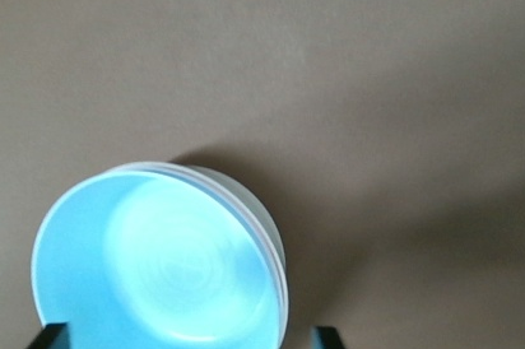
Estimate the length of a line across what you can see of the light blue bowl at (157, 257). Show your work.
Real span ~ 11.8 cm
Edges: (35, 293), (286, 293)
Span in the image = 286 - 35 = 251 px
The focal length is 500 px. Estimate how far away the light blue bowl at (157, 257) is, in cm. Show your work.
Distance = focal length * real span / span in the image = 500 * 11.8 / 251 = 23.5 cm
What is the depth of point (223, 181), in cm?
25.0
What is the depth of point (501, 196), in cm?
21.6
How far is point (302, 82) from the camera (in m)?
0.24
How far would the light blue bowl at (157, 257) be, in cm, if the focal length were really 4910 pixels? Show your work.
Distance = focal length * real span / span in the image = 4910 * 11.8 / 251 = 230.8 cm
